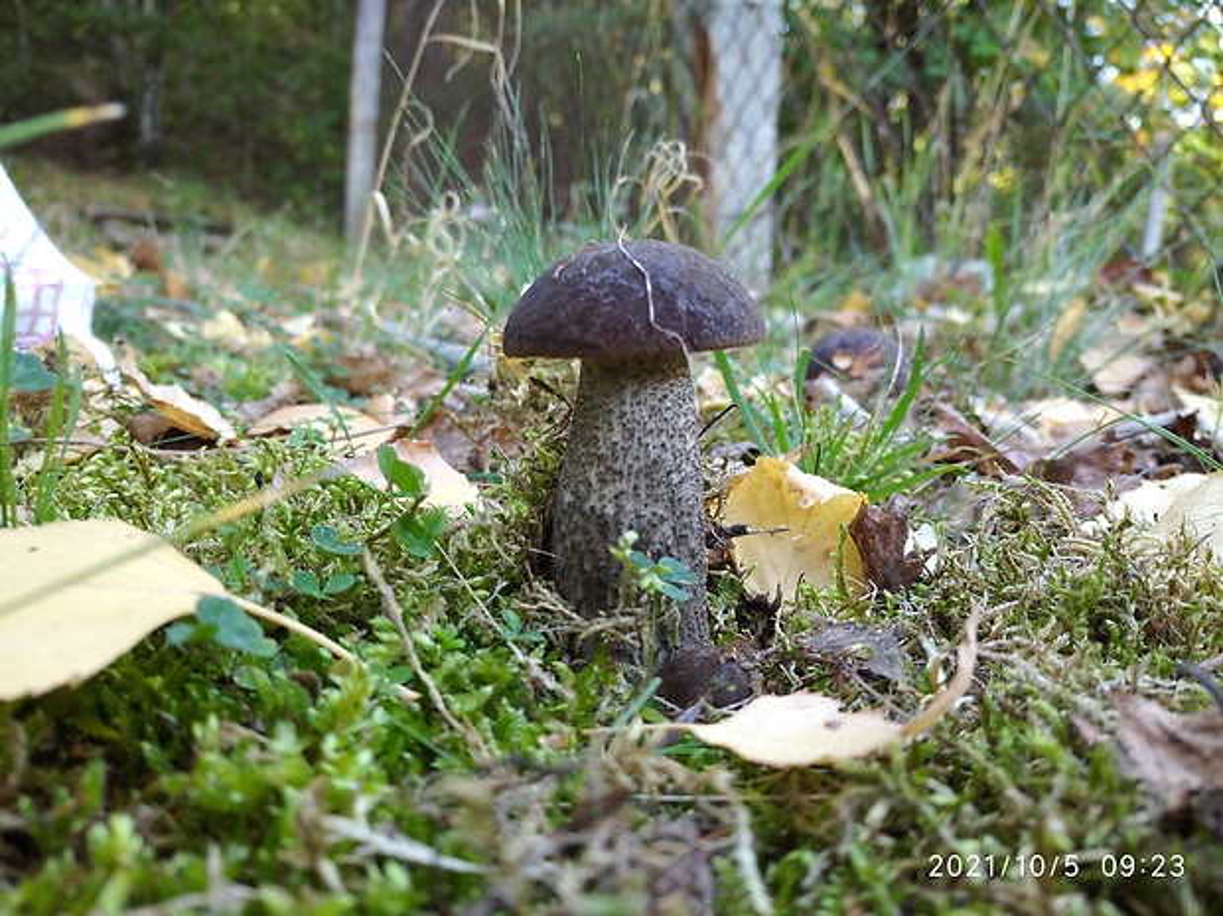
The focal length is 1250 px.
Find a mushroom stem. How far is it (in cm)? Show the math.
Position in the image: (632, 486)
Endpoints: (632, 360), (663, 652)
Apparent size = sqrt((663 - 632)^2 + (652 - 360)^2) = 294 px
Real size ≈ 7.6 cm
Distance = focal length * real size / apparent size = 1250 * 7.6 / 294 = 32.3 cm
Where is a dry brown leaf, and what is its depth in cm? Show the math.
Position in the image: (829, 723)
Endpoints: (671, 727), (971, 684)
Apparent size = sqrt((971 - 671)^2 + (727 - 684)^2) = 303 px
Real size ≈ 6.1 cm
Distance = focal length * real size / apparent size = 1250 * 6.1 / 303 = 25.2 cm
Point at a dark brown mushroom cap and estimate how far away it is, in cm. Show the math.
Position in the image: (624, 305)
Endpoints: (509, 314), (752, 301)
Apparent size = sqrt((752 - 509)^2 + (314 - 301)^2) = 243 px
Real size ≈ 5.7 cm
Distance = focal length * real size / apparent size = 1250 * 5.7 / 243 = 29.3 cm
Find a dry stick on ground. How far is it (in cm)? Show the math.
Position in the image: (413, 652)
Endpoints: (361, 549), (484, 755)
Apparent size = sqrt((484 - 361)^2 + (755 - 549)^2) = 240 px
Real size ≈ 5.4 cm
Distance = focal length * real size / apparent size = 1250 * 5.4 / 240 = 28.1 cm
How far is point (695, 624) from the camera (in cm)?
32.7
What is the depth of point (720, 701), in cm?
29.5
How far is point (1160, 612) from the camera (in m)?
0.32
